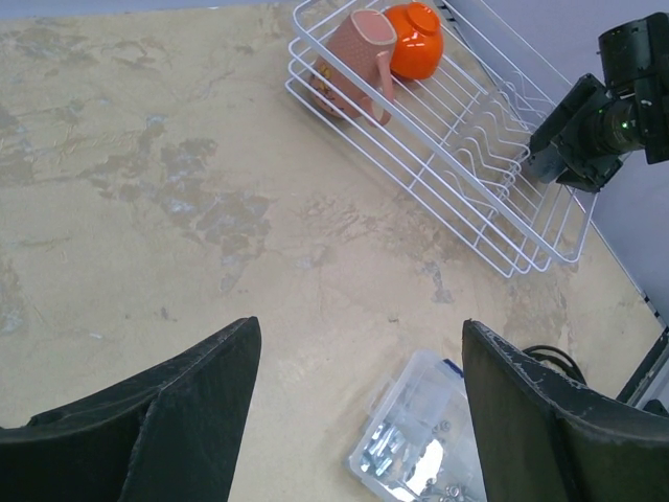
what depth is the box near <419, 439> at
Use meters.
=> approx. 0.439 meters
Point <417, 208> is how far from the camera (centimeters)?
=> approx. 57.1 centimeters
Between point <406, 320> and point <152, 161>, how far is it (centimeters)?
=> approx. 30.9 centimeters
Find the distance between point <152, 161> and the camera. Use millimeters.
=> approx. 464 millimeters
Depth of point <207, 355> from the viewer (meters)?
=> approx. 0.111 meters
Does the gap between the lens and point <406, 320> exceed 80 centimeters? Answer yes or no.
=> no
